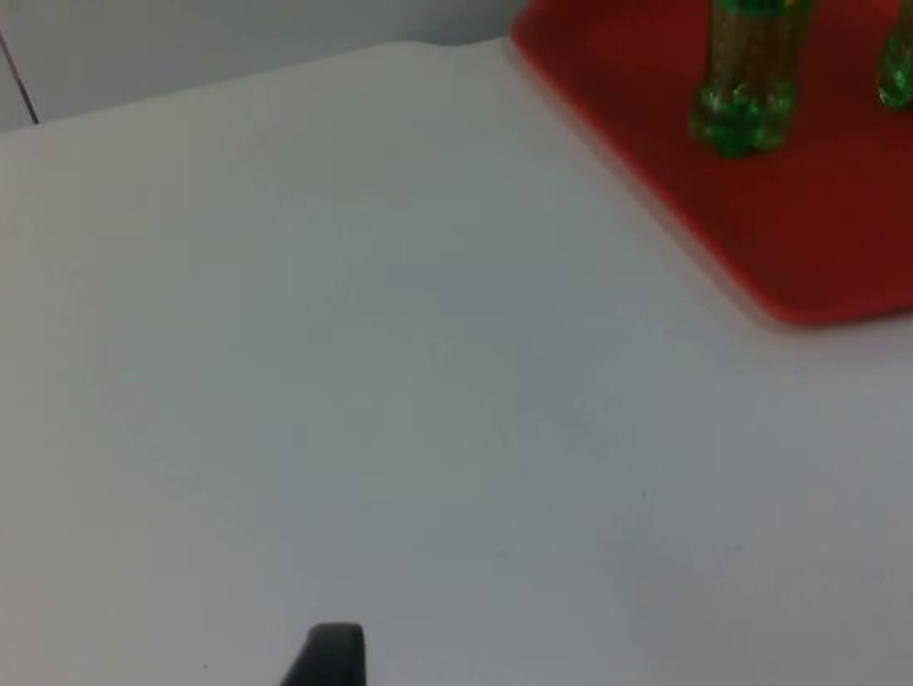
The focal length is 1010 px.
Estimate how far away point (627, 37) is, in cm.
72.5
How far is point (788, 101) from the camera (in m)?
0.604
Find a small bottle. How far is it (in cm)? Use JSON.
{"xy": [742, 114], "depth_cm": 60.4}
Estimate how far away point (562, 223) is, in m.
0.604
